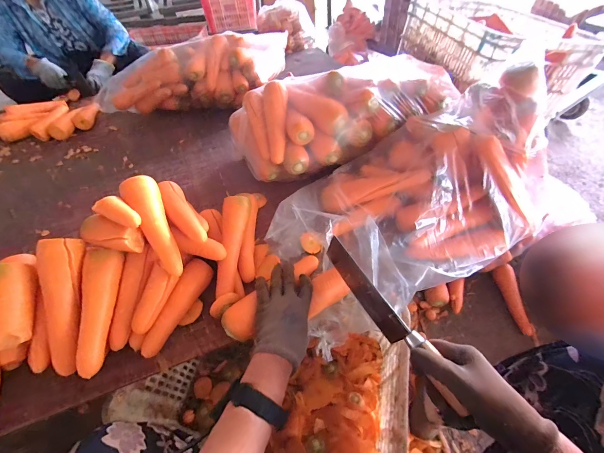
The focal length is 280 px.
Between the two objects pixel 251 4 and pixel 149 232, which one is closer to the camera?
pixel 149 232

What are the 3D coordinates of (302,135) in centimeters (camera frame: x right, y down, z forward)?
(0.2, -19.4, 60.3)

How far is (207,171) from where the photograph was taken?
0.78m

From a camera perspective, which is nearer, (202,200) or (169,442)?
(169,442)

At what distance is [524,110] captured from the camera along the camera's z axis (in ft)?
1.67

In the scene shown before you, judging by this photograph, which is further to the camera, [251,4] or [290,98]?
[251,4]

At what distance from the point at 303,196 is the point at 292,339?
0.946 ft

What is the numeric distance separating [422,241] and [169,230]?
1.533ft

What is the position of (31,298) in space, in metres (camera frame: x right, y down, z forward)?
(-0.429, 0.114, 0.448)

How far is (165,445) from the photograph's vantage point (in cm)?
37.8

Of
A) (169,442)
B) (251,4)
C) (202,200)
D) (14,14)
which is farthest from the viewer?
(251,4)

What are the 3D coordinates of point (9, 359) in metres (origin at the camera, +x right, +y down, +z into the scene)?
(-0.464, 0.211, 0.449)

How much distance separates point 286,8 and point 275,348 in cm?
134.4

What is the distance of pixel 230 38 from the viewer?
899 millimetres

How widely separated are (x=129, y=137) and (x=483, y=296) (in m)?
1.20

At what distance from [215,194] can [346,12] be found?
4.906 ft

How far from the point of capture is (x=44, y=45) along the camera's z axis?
1.17 metres

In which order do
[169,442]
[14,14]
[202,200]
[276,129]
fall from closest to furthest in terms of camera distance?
[169,442] < [276,129] < [202,200] < [14,14]

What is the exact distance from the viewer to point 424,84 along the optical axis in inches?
25.12

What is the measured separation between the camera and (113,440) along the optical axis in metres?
0.35

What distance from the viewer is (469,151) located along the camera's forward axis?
1.707ft

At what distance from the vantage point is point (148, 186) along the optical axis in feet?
1.67

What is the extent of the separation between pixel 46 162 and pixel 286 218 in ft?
2.53
